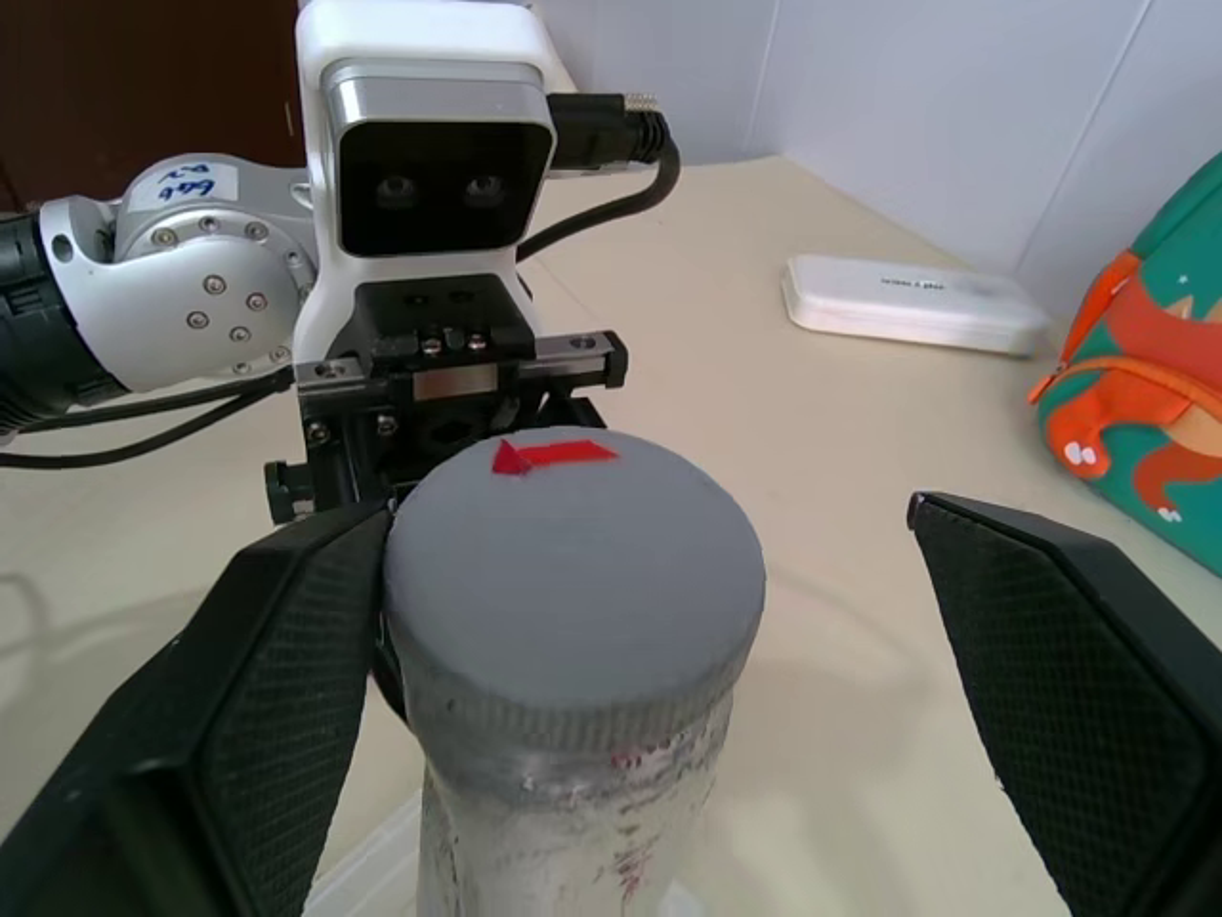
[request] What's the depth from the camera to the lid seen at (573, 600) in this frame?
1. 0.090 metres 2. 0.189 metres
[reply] 1.
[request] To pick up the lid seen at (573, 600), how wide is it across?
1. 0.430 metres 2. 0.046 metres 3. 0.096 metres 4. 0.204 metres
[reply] 2.
